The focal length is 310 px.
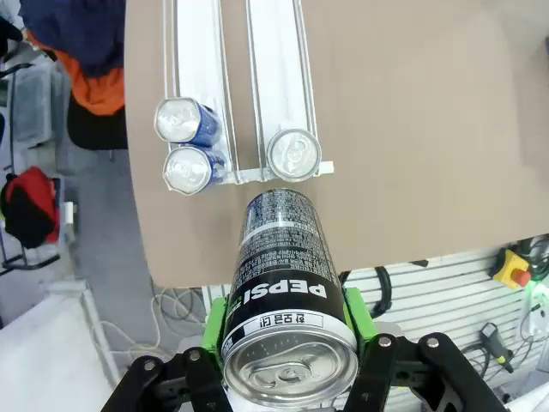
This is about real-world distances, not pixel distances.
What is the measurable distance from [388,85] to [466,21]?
225mm

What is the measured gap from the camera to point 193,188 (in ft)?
1.033

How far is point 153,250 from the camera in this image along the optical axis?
47.4 centimetres

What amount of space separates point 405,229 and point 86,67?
1.035 metres

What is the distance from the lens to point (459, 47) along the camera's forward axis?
0.415m

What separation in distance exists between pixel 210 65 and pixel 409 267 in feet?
1.828

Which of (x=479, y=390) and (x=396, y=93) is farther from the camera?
(x=396, y=93)

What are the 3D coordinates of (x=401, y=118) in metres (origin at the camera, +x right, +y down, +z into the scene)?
(0.189, -0.161, 0.441)

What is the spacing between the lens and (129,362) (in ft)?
4.924

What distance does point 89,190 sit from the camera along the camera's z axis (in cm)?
134.6

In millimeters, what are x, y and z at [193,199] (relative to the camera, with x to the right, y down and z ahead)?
(-133, -35, 459)

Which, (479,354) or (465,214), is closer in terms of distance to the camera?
(465,214)

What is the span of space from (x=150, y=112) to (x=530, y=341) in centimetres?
113.9

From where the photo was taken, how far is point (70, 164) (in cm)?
131.9

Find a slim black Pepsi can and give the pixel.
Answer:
[283, 249]

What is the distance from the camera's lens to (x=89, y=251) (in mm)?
1403

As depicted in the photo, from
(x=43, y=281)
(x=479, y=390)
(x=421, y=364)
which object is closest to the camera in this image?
(x=479, y=390)

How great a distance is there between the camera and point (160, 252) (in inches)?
18.71
